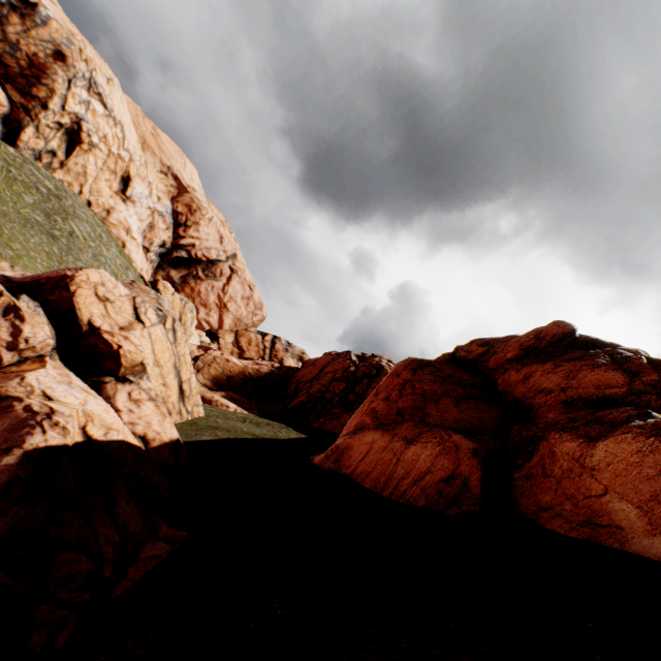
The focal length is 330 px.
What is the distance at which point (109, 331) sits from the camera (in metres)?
14.1

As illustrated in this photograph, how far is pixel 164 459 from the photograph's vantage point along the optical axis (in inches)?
503

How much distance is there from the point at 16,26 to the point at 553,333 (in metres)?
46.1

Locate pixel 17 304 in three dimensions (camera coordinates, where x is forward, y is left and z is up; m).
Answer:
(11.95, 11.34, 0.95)

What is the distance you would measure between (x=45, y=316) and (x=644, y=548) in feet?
61.4

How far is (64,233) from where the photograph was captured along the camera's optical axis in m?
27.2

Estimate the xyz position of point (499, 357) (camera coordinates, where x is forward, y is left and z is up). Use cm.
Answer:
(1275, -651, -106)

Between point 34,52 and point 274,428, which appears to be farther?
point 34,52

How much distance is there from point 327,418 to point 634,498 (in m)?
23.6

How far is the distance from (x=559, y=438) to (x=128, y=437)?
12888 millimetres

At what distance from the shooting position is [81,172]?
3566cm

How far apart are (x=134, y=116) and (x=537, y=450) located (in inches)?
2658

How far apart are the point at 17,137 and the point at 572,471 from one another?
44563mm

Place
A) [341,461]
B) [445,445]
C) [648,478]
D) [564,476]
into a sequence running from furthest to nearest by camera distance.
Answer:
[341,461] → [445,445] → [564,476] → [648,478]

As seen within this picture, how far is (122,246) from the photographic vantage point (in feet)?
141

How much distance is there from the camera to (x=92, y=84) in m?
32.9

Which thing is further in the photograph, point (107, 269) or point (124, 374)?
point (107, 269)

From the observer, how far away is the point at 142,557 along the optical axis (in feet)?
24.0

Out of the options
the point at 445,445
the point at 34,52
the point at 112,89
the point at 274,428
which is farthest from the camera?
the point at 112,89

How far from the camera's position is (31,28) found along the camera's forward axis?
2867cm

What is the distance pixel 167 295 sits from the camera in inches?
1731

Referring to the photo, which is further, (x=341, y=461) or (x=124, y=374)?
(x=124, y=374)

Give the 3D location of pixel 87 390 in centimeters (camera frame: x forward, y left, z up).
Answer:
(1137, 837, -208)
